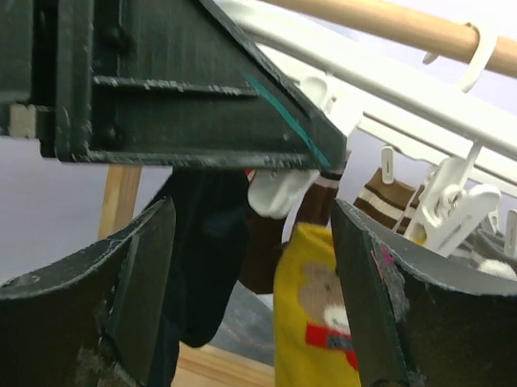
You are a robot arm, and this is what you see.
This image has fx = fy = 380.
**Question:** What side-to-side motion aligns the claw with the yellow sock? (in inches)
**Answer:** Right 1.2 inches.

